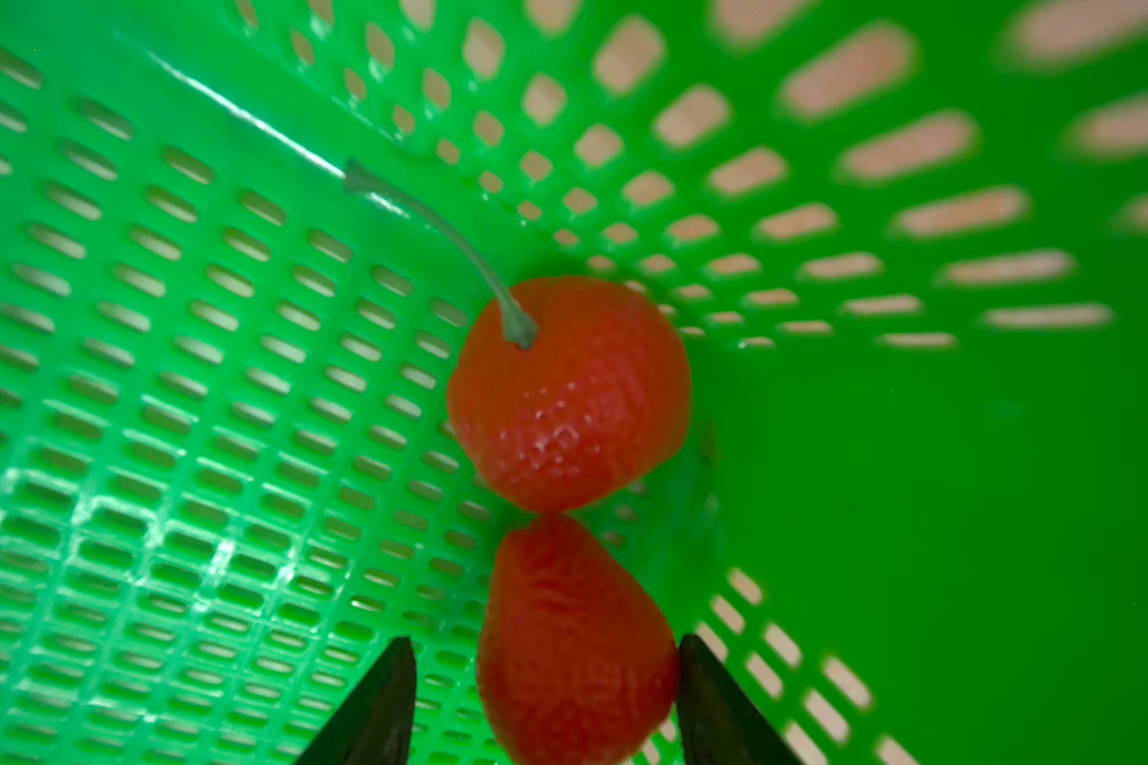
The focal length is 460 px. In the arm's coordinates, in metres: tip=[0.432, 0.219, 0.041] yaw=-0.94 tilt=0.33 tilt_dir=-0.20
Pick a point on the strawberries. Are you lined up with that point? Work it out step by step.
Strawberries: pixel (574, 660)
Spot straight below the gripper: (539, 672)
Error right in the image ≈ 0.006 m
Error up in the image ≈ 0.005 m
Image right, in the arm's axes = (cos(yaw), sin(yaw)) = (cos(-0.94), sin(-0.94)) = (0.590, -0.808)
Image up, in the arm's axes = (-sin(yaw), cos(yaw)) = (0.808, 0.590)
Move = error right × image right + error up × image up = 0.006 × (0.590, -0.808) + 0.005 × (0.808, 0.590) = (0.008, -0.002) m
New position = tip + move = (0.432, 0.219) + (0.008, -0.002) = (0.440, 0.217) m
Distance to move = √(0.008² + (-0.002)²) = 0.008 m
Lined up (within 0.02 m)? 0.008 < 0.02, so yes
